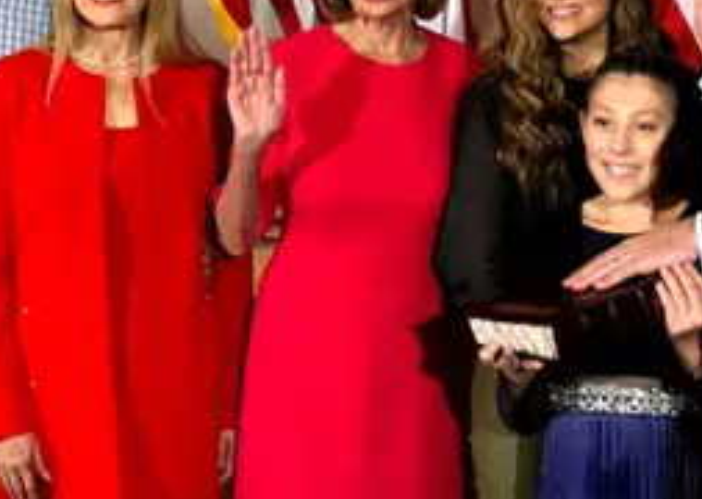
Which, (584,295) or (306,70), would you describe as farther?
(306,70)

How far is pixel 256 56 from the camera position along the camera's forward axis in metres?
3.10

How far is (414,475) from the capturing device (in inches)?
128

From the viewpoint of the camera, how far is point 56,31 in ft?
10.7

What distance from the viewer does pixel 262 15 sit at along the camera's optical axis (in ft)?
14.8

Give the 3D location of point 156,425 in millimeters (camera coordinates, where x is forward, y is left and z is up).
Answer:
(3285, 334, -303)

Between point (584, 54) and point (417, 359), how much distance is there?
23.4 inches

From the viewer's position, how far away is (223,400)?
3366 millimetres

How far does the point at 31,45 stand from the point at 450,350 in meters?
0.99

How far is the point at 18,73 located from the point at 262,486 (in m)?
0.83

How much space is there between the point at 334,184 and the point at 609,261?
612mm

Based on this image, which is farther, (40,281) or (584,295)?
(40,281)

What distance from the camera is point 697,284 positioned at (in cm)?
270

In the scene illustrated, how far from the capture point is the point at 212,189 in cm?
330

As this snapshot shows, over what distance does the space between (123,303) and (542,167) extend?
2.51 ft

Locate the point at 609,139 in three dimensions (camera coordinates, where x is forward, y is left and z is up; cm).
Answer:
(288, -40, 17)

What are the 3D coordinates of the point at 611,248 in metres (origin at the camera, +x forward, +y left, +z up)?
(2.92, -0.41, 0.00)

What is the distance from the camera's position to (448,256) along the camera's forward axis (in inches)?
123

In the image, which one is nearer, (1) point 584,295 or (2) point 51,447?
(1) point 584,295

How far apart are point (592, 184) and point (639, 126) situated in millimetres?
224

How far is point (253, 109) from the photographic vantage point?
3091mm
